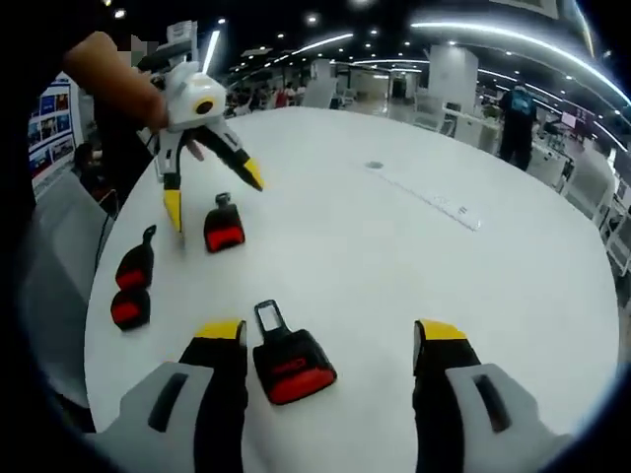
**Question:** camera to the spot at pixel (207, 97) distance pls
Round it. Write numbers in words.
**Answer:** seventeen centimetres

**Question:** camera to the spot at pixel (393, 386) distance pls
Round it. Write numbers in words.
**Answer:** twelve centimetres

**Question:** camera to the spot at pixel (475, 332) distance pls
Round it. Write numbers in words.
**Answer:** fourteen centimetres

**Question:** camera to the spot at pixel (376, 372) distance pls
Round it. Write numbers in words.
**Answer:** thirteen centimetres

